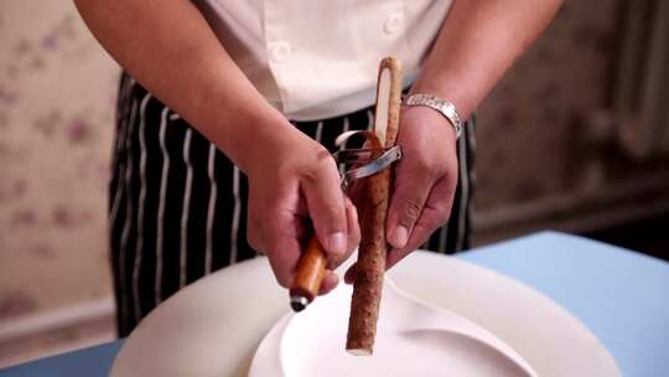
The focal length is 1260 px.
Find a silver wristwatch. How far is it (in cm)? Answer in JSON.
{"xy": [437, 107], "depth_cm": 125.5}
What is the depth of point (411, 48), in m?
1.462
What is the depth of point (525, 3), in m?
1.378
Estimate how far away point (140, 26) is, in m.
1.272
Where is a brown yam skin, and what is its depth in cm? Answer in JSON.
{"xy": [373, 232], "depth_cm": 111.1}
